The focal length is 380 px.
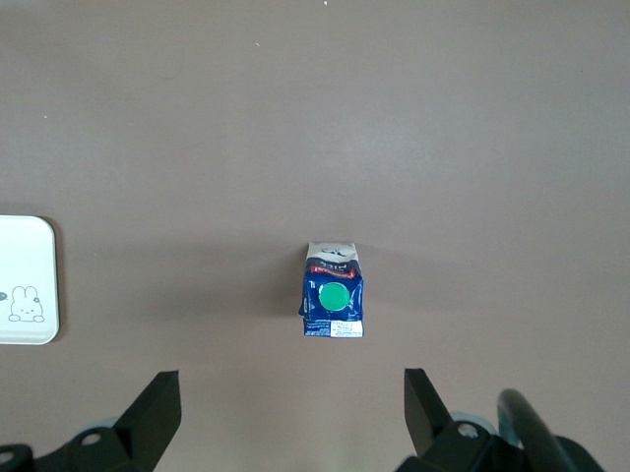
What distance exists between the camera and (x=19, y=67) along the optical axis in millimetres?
595

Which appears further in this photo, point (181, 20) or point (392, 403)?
point (392, 403)

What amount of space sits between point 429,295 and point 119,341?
537mm

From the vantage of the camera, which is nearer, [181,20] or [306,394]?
[181,20]

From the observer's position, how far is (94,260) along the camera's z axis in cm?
63.5

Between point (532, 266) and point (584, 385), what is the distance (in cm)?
23.8

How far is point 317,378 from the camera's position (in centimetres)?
66.0

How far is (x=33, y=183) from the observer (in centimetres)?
61.9

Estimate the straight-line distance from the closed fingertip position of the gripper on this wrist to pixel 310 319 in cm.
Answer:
27.8

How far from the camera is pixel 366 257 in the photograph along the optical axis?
63.2 cm

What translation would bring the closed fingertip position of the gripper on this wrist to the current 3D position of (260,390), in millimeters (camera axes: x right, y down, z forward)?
(-89, 209, 500)

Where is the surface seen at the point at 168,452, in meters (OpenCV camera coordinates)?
(-0.268, 0.389, 0.681)

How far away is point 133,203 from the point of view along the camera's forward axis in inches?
24.51

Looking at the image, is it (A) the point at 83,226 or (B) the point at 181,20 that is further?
(A) the point at 83,226

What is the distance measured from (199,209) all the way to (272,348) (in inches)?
10.42

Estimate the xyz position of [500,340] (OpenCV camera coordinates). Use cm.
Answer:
(31.4, 17.7, 64.9)

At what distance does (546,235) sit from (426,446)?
0.61 metres

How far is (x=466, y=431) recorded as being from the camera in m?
0.10

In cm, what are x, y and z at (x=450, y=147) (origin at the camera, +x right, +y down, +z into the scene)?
(21.2, -14.5, 60.7)

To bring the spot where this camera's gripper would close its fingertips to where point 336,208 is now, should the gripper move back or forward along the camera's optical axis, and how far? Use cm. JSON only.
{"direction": "forward", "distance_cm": 45.8}

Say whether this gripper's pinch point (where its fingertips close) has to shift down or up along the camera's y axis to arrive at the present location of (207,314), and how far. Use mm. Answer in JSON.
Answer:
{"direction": "down", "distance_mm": 71}

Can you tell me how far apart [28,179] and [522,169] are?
2.642 feet

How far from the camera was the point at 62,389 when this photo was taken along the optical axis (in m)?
0.67

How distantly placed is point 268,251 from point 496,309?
39.7 cm

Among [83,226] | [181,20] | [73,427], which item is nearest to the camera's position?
[181,20]

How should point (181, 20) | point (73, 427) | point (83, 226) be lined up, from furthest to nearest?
point (73, 427) → point (83, 226) → point (181, 20)

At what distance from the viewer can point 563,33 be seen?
0.58 m
